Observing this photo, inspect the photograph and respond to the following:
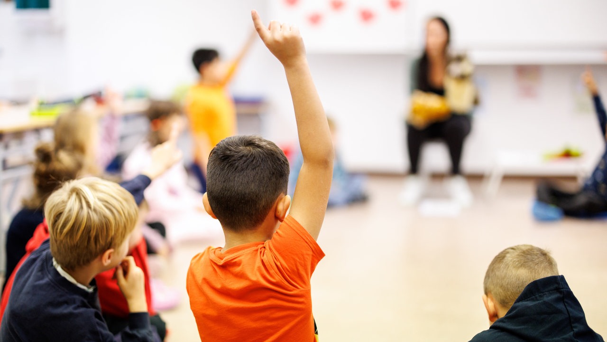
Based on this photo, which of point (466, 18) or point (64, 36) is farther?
point (64, 36)

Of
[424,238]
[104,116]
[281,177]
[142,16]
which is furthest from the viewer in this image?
[142,16]

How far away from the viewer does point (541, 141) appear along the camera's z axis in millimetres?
4711

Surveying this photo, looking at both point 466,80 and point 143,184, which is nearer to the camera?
point 143,184

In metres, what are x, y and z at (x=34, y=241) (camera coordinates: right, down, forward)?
(-0.70, 0.18, 1.39)

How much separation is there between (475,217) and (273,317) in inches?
113

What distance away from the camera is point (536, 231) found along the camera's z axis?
3.16 m

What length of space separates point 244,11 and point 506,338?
4.70m

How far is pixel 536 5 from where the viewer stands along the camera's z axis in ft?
14.6

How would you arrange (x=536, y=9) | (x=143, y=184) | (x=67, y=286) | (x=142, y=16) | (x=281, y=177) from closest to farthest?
1. (x=281, y=177)
2. (x=67, y=286)
3. (x=143, y=184)
4. (x=536, y=9)
5. (x=142, y=16)

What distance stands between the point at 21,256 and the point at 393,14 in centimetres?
370

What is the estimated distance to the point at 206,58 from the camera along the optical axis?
3736 millimetres

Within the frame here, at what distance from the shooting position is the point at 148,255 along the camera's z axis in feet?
8.37

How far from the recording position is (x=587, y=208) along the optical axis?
3342 mm

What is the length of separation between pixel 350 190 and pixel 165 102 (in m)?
1.55

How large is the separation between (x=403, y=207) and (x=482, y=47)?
5.58ft

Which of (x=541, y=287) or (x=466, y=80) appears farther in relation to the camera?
(x=466, y=80)

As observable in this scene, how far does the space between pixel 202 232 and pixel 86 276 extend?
1930mm

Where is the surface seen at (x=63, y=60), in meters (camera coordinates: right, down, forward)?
(-2.46, -1.13, 5.50)

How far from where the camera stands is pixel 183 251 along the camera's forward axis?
2922 millimetres

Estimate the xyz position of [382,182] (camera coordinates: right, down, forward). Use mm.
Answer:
(703, 99, 4750)

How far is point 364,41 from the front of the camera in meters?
4.71

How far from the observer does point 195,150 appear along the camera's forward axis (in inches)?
152
